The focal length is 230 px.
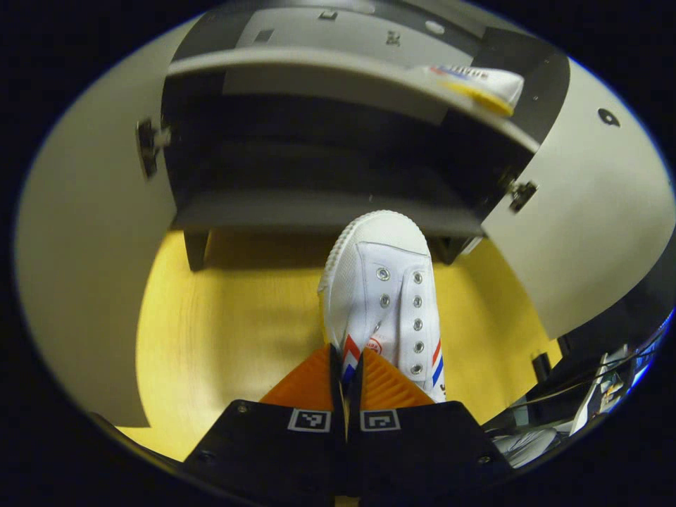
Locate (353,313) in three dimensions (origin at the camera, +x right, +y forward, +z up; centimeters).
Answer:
(1.0, 13.5, -4.2)

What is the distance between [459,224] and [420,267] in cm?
23.9

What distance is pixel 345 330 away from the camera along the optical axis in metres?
0.131

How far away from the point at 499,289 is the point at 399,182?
377mm

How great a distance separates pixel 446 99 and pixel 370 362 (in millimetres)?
266

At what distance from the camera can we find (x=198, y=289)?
0.275 metres

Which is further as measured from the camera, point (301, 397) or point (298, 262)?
point (298, 262)

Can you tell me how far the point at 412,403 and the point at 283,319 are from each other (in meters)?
0.236

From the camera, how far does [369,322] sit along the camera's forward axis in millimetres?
134

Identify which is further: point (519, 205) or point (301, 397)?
point (519, 205)

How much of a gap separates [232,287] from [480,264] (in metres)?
0.536

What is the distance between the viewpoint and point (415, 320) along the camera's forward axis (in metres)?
0.144

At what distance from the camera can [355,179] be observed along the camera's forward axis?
0.345 m

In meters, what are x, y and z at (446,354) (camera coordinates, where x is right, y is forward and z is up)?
(0.156, 0.268, -0.166)

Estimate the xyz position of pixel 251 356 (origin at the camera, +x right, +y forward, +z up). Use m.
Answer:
(-0.109, 0.237, -0.144)

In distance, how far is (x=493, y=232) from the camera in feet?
1.126

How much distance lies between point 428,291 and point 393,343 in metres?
0.051

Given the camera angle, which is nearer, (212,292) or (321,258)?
(212,292)

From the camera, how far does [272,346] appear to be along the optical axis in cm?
25.4

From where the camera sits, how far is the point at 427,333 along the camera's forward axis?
5.54 inches

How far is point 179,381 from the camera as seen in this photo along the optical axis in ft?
0.602
